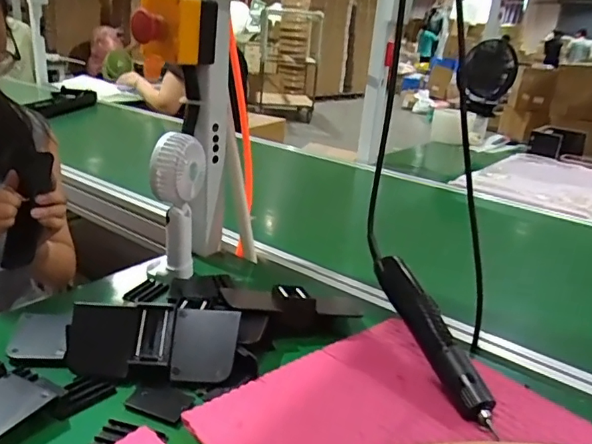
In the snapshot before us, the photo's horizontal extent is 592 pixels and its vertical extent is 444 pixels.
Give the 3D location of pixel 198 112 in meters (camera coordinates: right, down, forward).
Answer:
(-0.132, -0.147, 0.697)

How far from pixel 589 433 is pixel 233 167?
526 millimetres

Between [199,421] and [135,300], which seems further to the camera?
[135,300]

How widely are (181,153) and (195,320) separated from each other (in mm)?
217

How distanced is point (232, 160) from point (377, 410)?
0.41 meters

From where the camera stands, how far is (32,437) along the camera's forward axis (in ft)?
1.37

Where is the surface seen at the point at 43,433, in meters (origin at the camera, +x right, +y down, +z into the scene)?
(-0.211, 0.176, 0.422)

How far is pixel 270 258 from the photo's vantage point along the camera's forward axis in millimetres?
797

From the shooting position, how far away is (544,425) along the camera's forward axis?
47.7 cm

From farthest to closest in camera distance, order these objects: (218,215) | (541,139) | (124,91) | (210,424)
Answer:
1. (124,91)
2. (541,139)
3. (218,215)
4. (210,424)

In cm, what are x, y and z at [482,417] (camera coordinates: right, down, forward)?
(16.6, 17.4, 46.6)

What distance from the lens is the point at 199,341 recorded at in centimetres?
50.4

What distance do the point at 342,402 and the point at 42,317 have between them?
0.33 m

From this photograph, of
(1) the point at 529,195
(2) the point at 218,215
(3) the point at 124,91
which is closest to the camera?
(2) the point at 218,215

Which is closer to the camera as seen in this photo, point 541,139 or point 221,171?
point 221,171

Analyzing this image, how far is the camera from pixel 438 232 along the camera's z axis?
1.29 metres

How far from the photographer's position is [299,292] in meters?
0.61

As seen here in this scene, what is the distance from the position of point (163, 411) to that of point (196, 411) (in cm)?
3.0

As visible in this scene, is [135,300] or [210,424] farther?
[135,300]

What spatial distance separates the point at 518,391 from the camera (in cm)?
51.5

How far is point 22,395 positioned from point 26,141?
20.48 inches

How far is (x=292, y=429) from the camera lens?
1.457 feet

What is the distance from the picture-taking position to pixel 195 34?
0.62 meters
